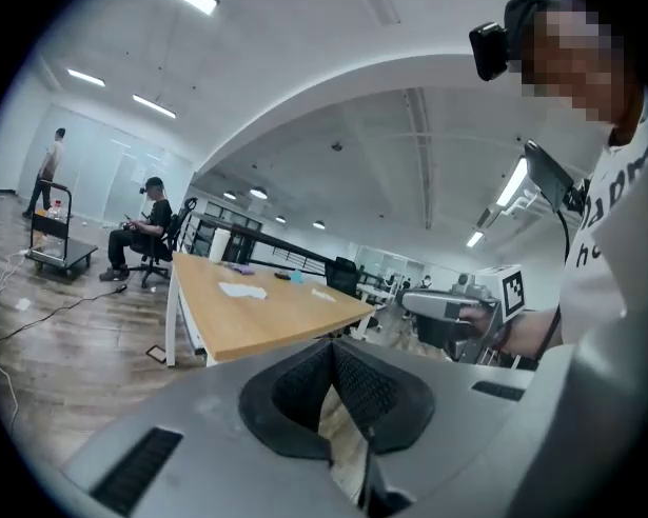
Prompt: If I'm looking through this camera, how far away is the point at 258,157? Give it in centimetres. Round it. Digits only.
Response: 407

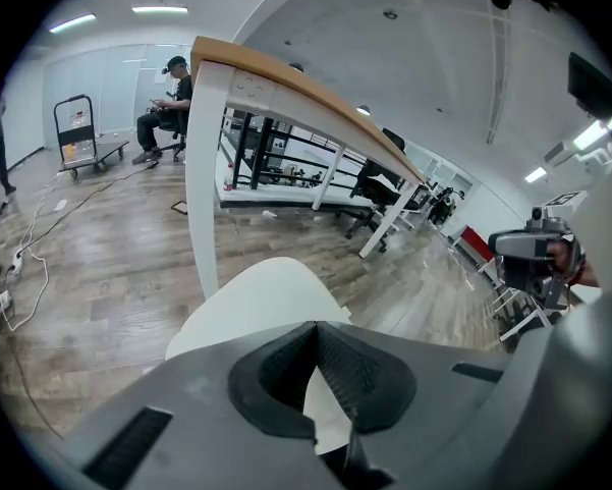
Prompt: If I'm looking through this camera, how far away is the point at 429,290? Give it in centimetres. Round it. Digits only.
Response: 124

